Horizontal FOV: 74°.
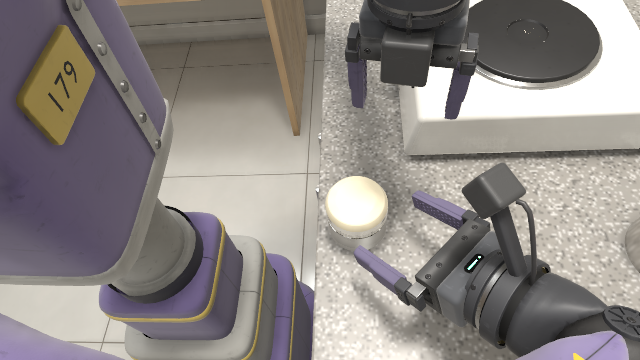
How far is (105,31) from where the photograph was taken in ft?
0.998

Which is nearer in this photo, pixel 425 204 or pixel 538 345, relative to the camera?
pixel 538 345

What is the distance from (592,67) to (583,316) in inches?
12.21

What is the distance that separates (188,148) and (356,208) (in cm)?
140.2

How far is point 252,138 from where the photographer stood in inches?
66.03

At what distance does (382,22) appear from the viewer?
0.276 m

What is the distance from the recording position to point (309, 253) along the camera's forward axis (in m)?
1.389

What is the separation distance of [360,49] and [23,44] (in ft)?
0.667

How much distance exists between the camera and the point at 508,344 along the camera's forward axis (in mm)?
284

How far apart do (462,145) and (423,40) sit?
0.235m

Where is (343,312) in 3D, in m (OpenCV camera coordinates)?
(0.023, 0.130, 0.414)

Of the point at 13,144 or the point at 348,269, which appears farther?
the point at 348,269

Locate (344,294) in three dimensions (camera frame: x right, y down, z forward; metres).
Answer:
(0.025, 0.115, 0.424)

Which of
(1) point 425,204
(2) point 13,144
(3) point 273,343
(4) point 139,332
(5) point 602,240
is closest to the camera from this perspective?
(2) point 13,144

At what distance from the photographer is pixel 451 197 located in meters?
0.471

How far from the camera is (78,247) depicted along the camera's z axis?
0.291m

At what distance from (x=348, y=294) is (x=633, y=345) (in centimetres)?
24.0

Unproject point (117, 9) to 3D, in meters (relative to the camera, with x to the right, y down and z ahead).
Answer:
(-0.155, -0.131, 0.324)

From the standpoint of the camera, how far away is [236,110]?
1768 mm

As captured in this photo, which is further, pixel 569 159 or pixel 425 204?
pixel 569 159

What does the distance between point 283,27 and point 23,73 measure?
1209 millimetres

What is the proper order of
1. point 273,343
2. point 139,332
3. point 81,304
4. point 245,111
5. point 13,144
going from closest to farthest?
1. point 13,144
2. point 139,332
3. point 273,343
4. point 81,304
5. point 245,111

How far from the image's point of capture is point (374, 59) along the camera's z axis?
12.11 inches
